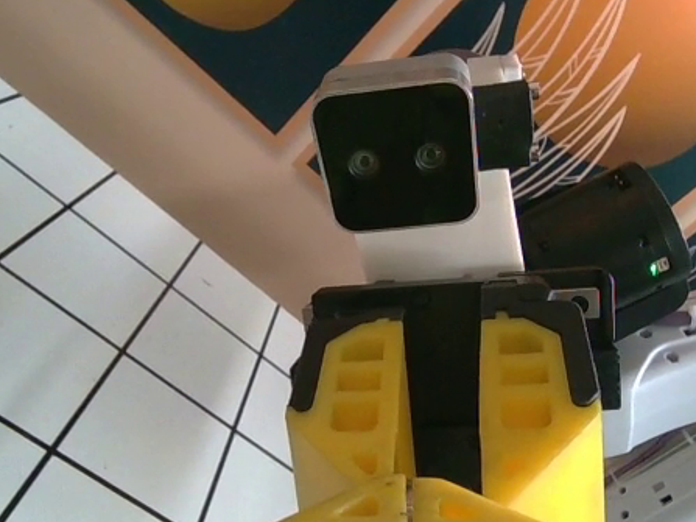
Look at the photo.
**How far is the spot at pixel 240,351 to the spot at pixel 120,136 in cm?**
Estimated: 25.4cm.

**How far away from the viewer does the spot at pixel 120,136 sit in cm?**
The depth is 62.9cm.

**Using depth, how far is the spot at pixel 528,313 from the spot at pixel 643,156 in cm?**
Somewhere around 54.4cm.

